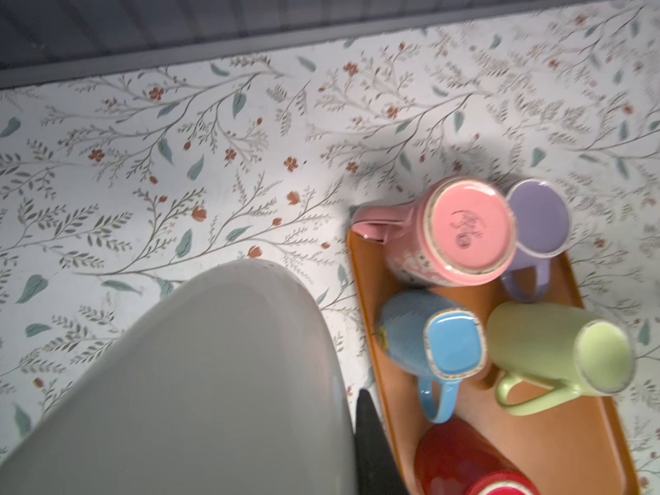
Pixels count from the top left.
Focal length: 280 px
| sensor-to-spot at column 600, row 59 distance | 39.4 cm |
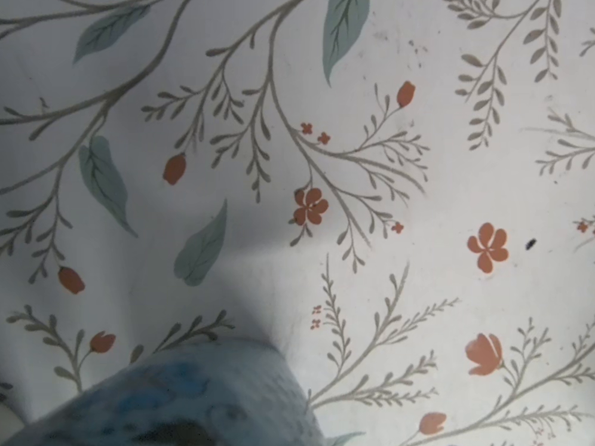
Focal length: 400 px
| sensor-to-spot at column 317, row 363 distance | 15.1 cm |
